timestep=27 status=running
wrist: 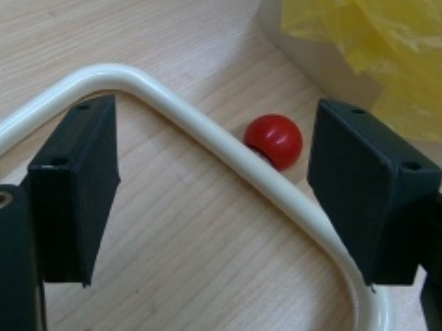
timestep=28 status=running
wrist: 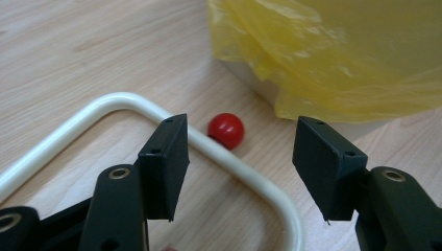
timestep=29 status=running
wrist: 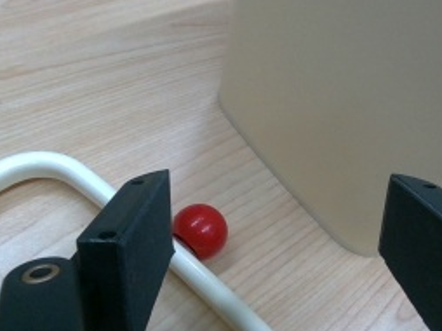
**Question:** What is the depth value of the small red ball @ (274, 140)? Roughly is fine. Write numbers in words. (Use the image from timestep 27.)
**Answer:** Sixteen centimetres.

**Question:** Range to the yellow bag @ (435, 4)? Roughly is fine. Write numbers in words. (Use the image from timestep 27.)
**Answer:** Twelve centimetres.

